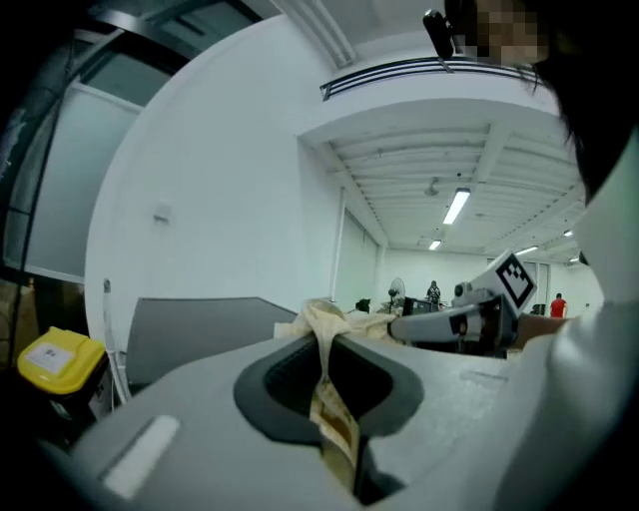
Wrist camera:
The spot at (187,241) is it farther from camera than the spot at (328,153)? Format: JSON
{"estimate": false}

Compared with the spot at (274,312), is the spot at (386,278) farther from the camera? Format: JSON
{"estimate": true}

What is the true 3D distance from the spot at (187,241) to the spot at (430,150)? Give it in metres. Format: JSON
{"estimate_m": 2.38}

Report the point-to-point distance between the spot at (386,278) and the spot at (274,312). Give it in metres. Format: JSON
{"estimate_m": 5.26}

how far the spot at (448,255) from the spot at (328,153)
Give it in metres. Format: JSON
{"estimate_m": 5.19}

depth of the spot at (448,255)
Give it in metres. Format: JSON
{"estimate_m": 4.30}

